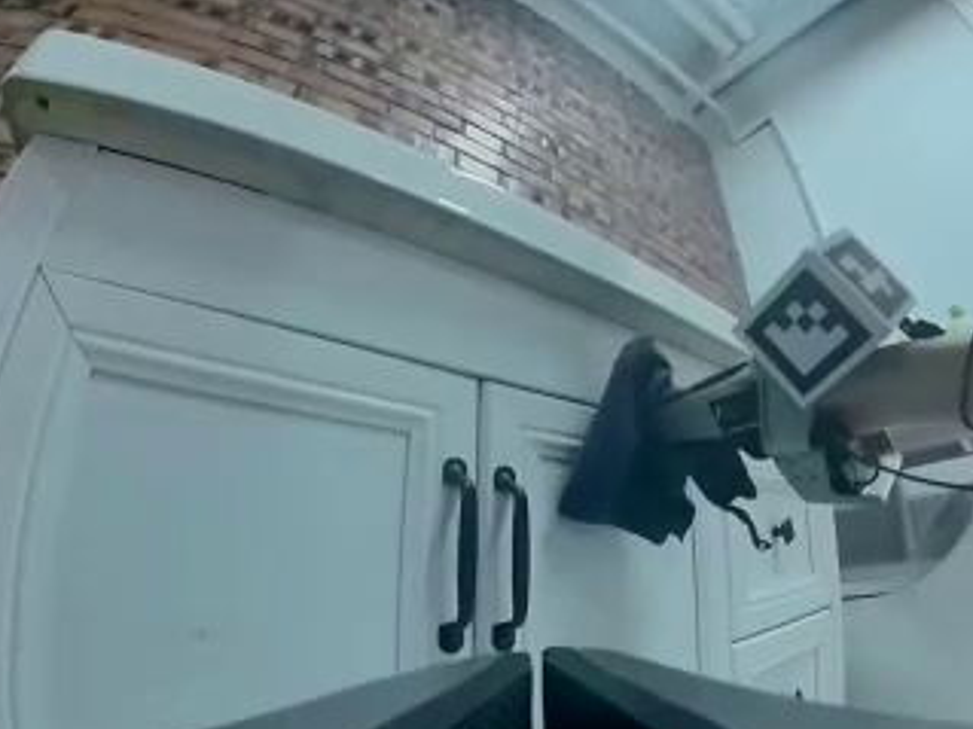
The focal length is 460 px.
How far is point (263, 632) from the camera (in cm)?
21.8
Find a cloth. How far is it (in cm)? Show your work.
Position in the image: (629, 477)
Edge pixels: (594, 423), (755, 488)
Size in the image = √((755 - 594)² + (488 - 423)²) = 174 px
Real size ≈ 13.6 cm
Distance from the camera = focal length · real size / size in the image = 460 · 13.6 / 174 = 36.0 cm
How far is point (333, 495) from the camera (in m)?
0.260
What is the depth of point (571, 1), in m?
1.567
